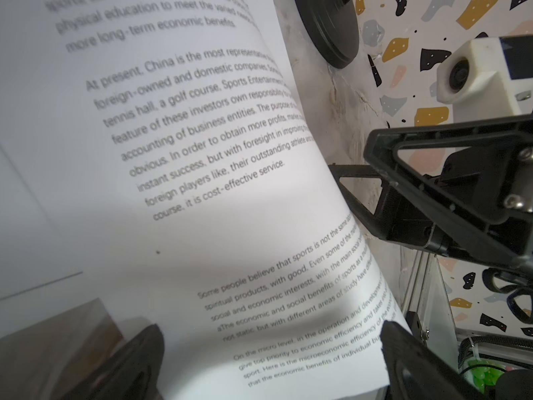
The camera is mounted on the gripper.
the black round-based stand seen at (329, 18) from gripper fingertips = 11 inches
